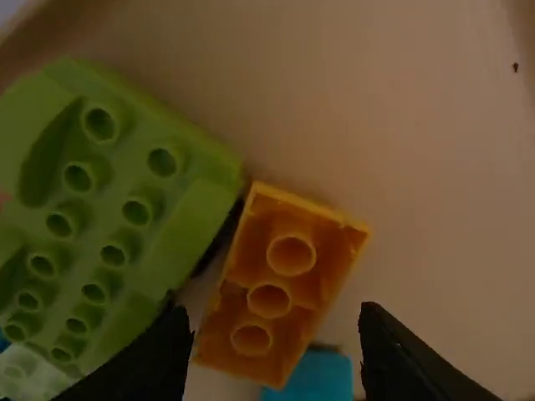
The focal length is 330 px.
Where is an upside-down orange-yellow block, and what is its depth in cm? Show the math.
Pixel: (292, 255)
Edge pixels: (224, 271), (328, 308)
Size in pixels = √((328 - 224)² + (308 - 271)²) = 110 px
Actual size ≈ 3.1 cm
Depth = focal length · actual size / size in pixels = 330 · 3.1 / 110 = 9.3 cm
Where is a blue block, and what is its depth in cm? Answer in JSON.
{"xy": [318, 376], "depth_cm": 11.8}
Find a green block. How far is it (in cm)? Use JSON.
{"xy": [109, 192], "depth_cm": 8.4}
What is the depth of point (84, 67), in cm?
7.6
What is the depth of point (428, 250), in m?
0.11
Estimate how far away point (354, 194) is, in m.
0.10
